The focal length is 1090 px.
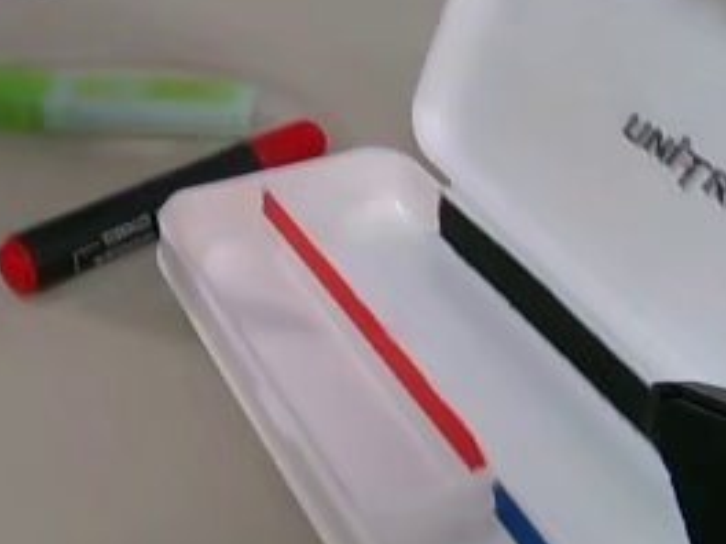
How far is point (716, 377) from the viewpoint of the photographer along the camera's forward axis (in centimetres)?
25.6

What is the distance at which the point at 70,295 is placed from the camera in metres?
0.31

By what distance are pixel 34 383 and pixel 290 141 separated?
128 mm

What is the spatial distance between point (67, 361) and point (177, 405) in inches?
1.39

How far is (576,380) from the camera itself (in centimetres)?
28.1

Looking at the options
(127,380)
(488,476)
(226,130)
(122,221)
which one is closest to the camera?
(488,476)

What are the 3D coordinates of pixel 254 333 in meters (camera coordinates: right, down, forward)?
(-0.030, 0.017, 0.292)

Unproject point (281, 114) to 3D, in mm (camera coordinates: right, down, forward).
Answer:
(-30, -57, 400)

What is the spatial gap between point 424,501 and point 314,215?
124 mm

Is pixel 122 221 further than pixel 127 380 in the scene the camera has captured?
Yes

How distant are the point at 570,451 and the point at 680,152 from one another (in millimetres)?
74

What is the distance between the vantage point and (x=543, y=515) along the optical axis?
245mm

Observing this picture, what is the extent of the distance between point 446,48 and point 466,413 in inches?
4.53

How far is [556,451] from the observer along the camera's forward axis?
0.856ft

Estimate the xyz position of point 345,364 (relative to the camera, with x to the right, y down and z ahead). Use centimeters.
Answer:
(-0.5, 2.4, 28.3)

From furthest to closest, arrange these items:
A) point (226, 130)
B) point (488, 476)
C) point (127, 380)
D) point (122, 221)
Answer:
point (226, 130) > point (122, 221) > point (127, 380) > point (488, 476)

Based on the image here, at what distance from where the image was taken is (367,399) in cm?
27.2

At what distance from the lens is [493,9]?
1.030 feet

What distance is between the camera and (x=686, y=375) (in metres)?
0.26

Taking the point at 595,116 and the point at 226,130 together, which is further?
the point at 226,130

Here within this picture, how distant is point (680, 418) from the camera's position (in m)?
0.10

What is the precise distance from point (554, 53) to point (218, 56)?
0.583ft
